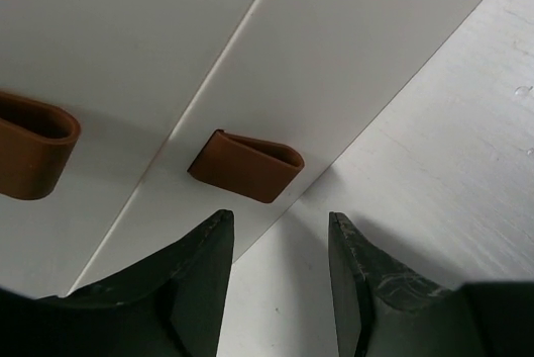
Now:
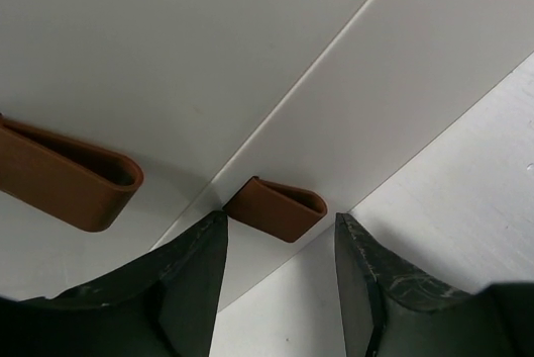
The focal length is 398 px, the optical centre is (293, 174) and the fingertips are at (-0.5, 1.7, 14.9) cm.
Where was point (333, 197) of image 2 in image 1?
[310, 151]
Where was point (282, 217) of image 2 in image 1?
[256, 175]
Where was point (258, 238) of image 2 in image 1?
[236, 201]
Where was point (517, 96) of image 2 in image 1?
[498, 16]
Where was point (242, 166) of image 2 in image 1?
[202, 117]
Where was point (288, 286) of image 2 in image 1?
[274, 250]
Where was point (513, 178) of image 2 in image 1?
[500, 106]
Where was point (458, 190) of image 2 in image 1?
[443, 127]
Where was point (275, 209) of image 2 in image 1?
[247, 165]
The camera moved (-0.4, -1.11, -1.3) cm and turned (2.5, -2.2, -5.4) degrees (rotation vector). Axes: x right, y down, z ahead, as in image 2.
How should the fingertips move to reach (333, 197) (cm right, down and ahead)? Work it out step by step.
Match in image 1: (310, 151)
Lens distortion: small
With the camera's turn undone = (310, 151) rotated by (-2.5, 2.2, 5.4) degrees = (327, 171)
Parallax in y = 171 - 197 = -26 px
Pixels from centre = 171 - 174 = -3 px
Depth = (focal length * move down - pixels from centre * move ahead) / parallax = (398 * (-1.11) - (-3) * (-1.3)) / (-26) = (-441.78 - 3.9) / (-26) = -445.68 / (-26) = 17.1 cm
Right of the camera = (x - centre x) * depth / focal length = (333 - 293) * 17.1 / 398 = 1.7 cm
Down from the camera = (y - centre y) * depth / focal length = (197 - 174) * 17.1 / 398 = 1.0 cm
Offset = (right, down, depth) - fingertips = (1.7, 1.0, 17.1) - (-0.5, 1.7, 14.9) = (2.2, -0.7, 2.2) cm
Would the fingertips close on that exact spot? no
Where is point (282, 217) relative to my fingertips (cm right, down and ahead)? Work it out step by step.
Match in image 1: (256, 175)
Lens distortion: small
With the camera's turn undone = (256, 175) rotated by (-2.5, 2.2, 5.4) degrees = (271, 190)
Parallax in y = 190 - 217 = -27 px
Pixels from centre = 190 - 174 = 16 px
Depth = (focal length * move down - pixels from centre * move ahead) / parallax = (398 * (-1.11) - 16 * (-1.3)) / (-27) = (-441.78 - (-20.8)) / (-27) = -420.98 / (-27) = 15.6 cm
Right of the camera = (x - centre x) * depth / focal length = (282 - 293) * 15.6 / 398 = -0.4 cm
Down from the camera = (y - centre y) * depth / focal length = (217 - 174) * 15.6 / 398 = 1.7 cm
Offset = (right, down, depth) - fingertips = (-0.4, 1.7, 15.6) - (-0.5, 1.7, 14.9) = (0.1, 0.0, 0.7) cm
Would the fingertips close on that exact spot? yes
